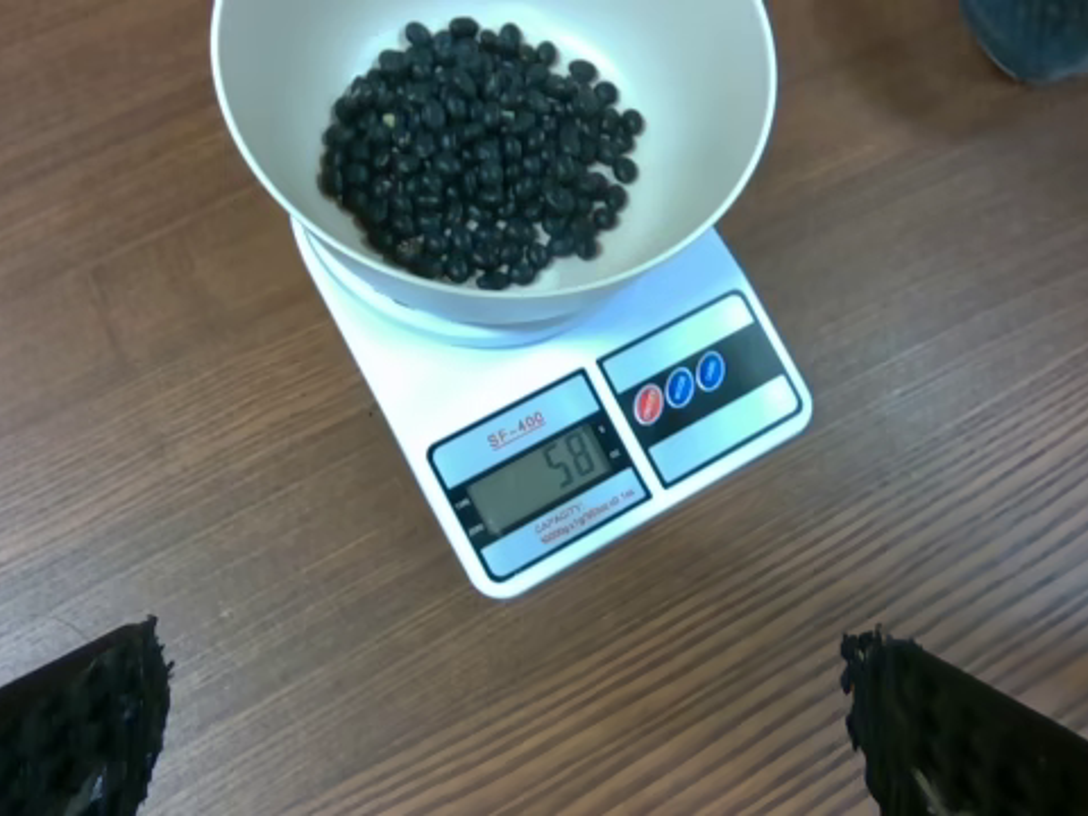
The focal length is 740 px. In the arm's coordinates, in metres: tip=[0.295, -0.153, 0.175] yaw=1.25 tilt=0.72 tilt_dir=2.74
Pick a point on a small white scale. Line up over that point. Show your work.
Small white scale: pixel (572, 420)
Spot straight below the gripper: (487, 629)
Offset right in the picture ≈ 0.030 m
Offset up in the picture ≈ 0.075 m
Picture right, in the arm's axes = (cos(yaw), sin(yaw)) = (cos(1.25), sin(1.25)) = (0.315, 0.949)
Picture up, in the arm's axes = (-sin(yaw), cos(yaw)) = (-0.949, 0.315)
Move = offset right * picture right + offset up * picture up = 0.030 * (0.315, 0.949) + 0.075 * (-0.949, 0.315) = (-0.062, 0.052) m
Target = tip + move = (0.295, -0.153) + (-0.062, 0.052) = (0.233, -0.101) m
Distance to move = sqrt((-0.062)^2 + 0.052^2) = 0.081 m
Lined up to begin with (within 0.02 m)? 0.081 >= 0.02, so no
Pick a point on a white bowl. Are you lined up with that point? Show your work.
White bowl: pixel (683, 53)
Spot straight below the gripper: (487, 629)
Offset right in the picture ≈ 0.065 m
Offset up in the picture ≈ 0.201 m
Picture right, in the arm's axes = (cos(yaw), sin(yaw)) = (cos(1.25), sin(1.25)) = (0.315, 0.949)
Picture up, in the arm's axes = (-sin(yaw), cos(yaw)) = (-0.949, 0.315)
Move = offset right * picture right + offset up * picture up = 0.065 * (0.315, 0.949) + 0.201 * (-0.949, 0.315) = (-0.170, 0.125) m
Target = tip + move = (0.295, -0.153) + (-0.170, 0.125) = (0.125, -0.028) m
Distance to move = sqrt((-0.170)^2 + 0.125^2) = 0.211 m
Lined up (within 0.02 m)? 0.211 >= 0.02, so no
